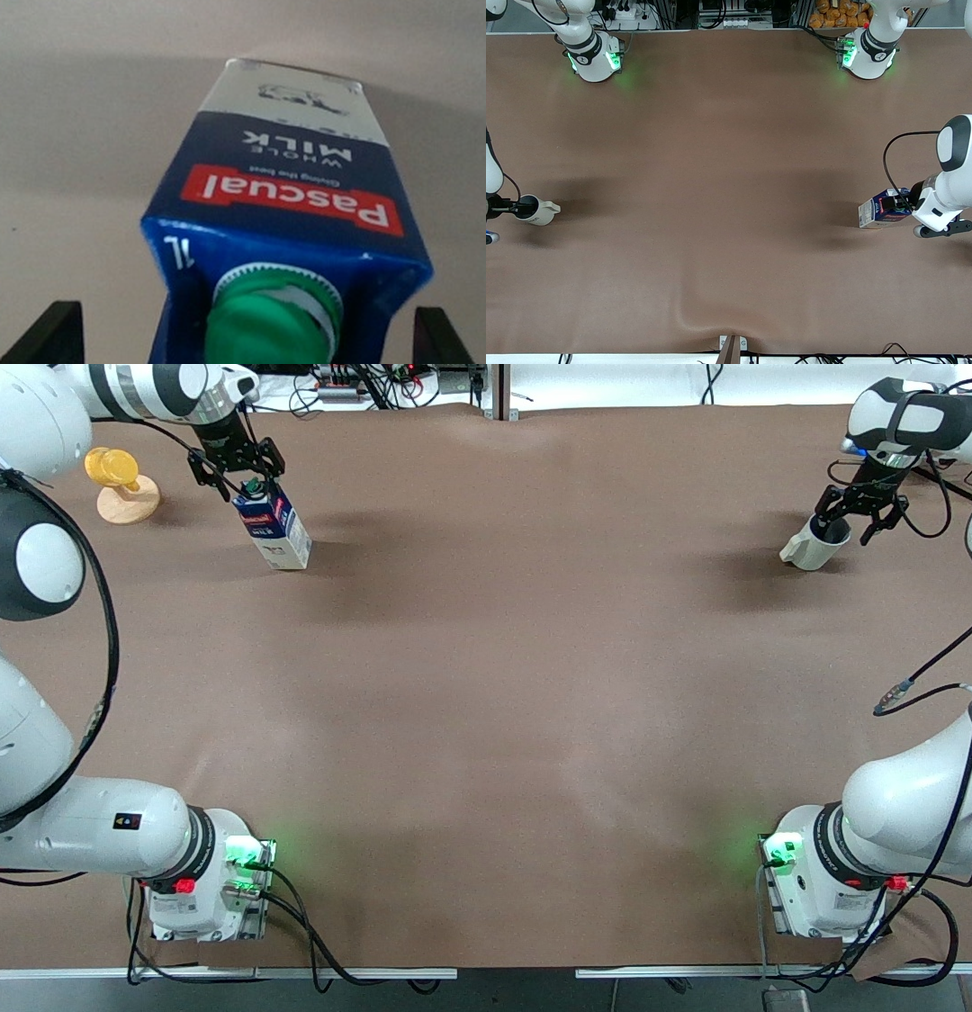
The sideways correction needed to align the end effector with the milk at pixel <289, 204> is 1 centimetre to the right.
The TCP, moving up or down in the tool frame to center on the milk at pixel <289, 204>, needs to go 4 centimetres up.
